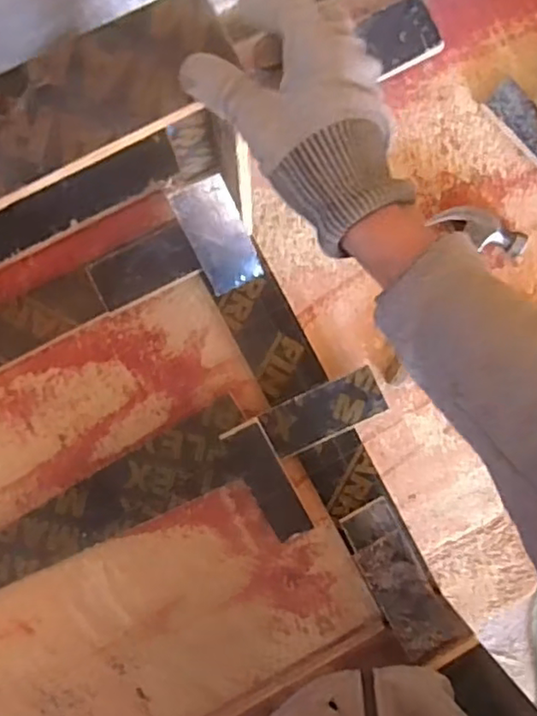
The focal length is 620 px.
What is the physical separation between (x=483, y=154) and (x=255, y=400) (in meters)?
0.427

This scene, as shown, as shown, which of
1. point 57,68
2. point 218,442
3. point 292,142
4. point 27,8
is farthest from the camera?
point 218,442

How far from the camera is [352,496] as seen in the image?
0.761 meters

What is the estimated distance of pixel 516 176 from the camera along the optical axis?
79.3 centimetres

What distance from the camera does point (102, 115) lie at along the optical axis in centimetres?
38.9

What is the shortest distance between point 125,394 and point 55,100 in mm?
436

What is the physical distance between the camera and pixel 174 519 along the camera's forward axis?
0.769 m

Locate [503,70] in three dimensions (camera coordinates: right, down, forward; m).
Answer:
(0.298, -0.360, 0.796)

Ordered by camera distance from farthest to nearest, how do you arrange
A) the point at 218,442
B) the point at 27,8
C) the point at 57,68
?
the point at 218,442, the point at 27,8, the point at 57,68

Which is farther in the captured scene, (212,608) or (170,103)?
(212,608)

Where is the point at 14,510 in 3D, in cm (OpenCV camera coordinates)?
(-30.4, 18.6, 76.9)

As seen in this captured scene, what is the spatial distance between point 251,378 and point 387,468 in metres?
0.207

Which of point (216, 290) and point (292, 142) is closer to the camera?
point (292, 142)

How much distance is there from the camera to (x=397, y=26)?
0.784m

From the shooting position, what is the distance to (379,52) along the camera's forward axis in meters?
0.776

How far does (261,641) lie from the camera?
0.764 meters

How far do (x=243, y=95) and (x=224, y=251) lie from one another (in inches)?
13.39

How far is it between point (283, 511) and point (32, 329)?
36.6 cm

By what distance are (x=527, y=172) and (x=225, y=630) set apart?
2.288 feet

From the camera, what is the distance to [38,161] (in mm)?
389

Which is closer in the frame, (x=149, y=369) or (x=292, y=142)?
(x=292, y=142)

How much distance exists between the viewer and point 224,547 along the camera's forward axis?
77.0 centimetres

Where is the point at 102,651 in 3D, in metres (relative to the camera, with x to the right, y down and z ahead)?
(-0.202, 0.360, 0.755)
